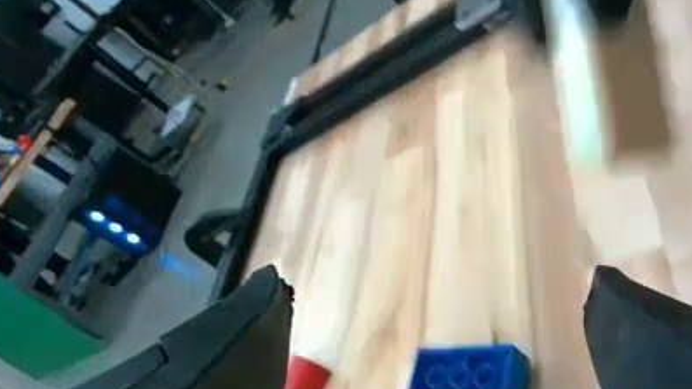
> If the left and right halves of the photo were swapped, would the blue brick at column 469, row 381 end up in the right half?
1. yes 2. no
2
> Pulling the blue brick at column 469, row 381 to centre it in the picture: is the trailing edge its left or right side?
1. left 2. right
2
